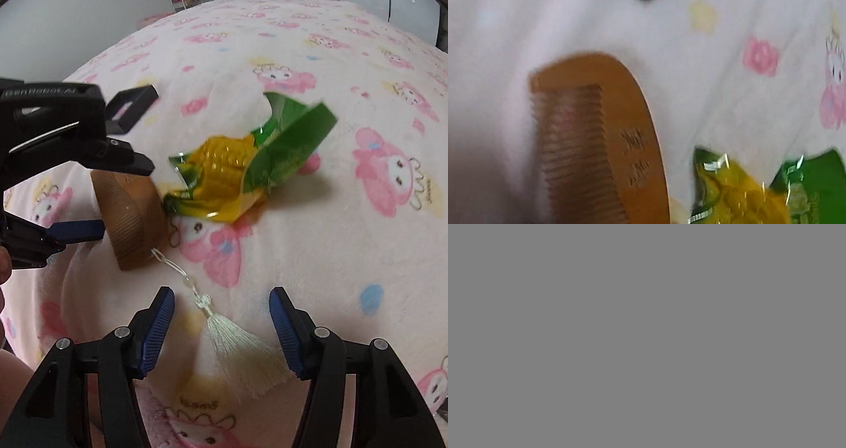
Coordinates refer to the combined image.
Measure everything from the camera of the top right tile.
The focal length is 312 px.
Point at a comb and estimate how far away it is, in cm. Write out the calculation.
Pixel: (603, 191)
Edge pixels: (551, 213), (666, 187)
Size in the image = √((666 - 551)² + (213 - 187)²) = 118 px
True size ≈ 4.3 cm
Depth = focal length × true size / size in the image = 312 × 4.3 / 118 = 11.4 cm
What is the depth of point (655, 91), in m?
0.118
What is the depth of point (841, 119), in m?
0.206
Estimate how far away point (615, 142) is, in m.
0.106
